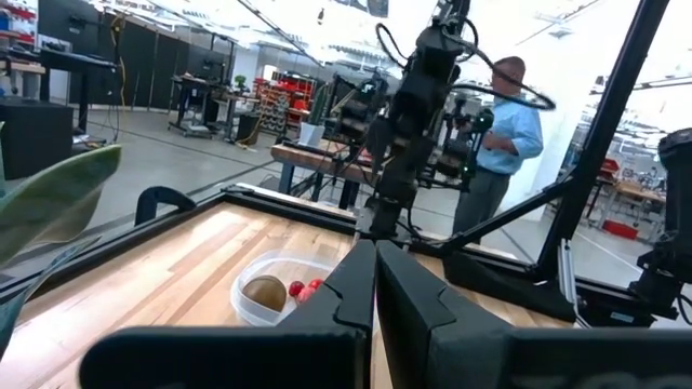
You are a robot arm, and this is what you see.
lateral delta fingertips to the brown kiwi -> Left: 0.105 meters.
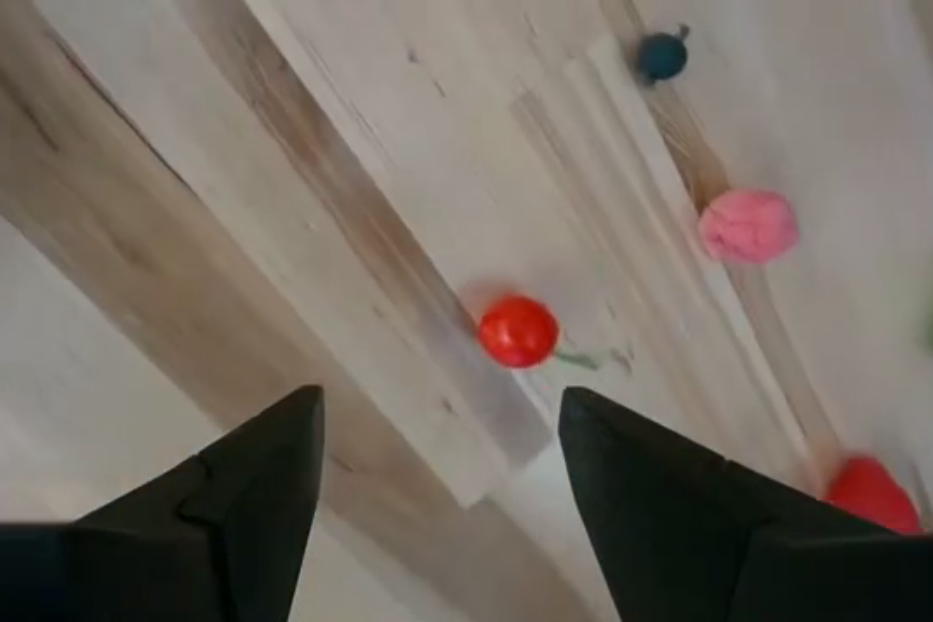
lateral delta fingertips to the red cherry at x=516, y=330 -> Right: 0.025 meters.
